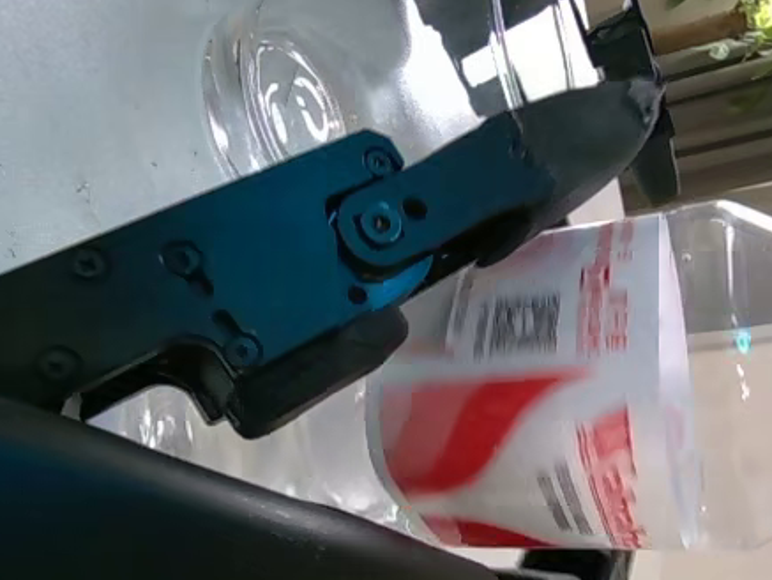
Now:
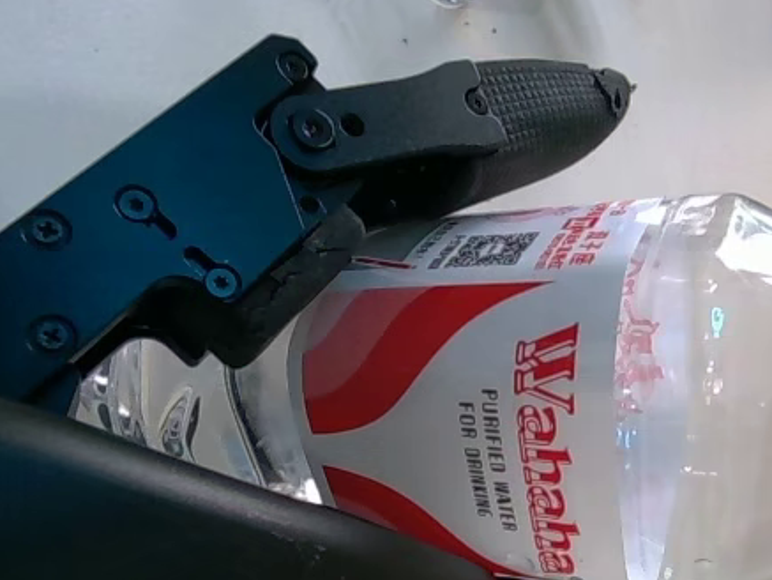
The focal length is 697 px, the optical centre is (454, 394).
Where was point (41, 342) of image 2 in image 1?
on the gripper
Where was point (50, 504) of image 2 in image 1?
on the gripper
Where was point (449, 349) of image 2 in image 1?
moved
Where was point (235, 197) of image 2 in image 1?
moved
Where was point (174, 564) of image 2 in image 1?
on the gripper
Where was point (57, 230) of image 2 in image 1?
on the gripper
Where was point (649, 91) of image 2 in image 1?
hidden
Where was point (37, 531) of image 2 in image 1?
on the gripper
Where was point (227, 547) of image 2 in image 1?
on the gripper
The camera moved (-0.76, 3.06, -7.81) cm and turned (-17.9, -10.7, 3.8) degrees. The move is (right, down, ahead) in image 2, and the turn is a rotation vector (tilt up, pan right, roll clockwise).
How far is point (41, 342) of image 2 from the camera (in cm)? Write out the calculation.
Match in image 1: it moves with the camera, so can't triangulate
Depth ≈ 6.8 cm
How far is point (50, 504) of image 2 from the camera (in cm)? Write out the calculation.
Match in image 1: it moves with the camera, so can't triangulate
Depth ≈ 5.1 cm
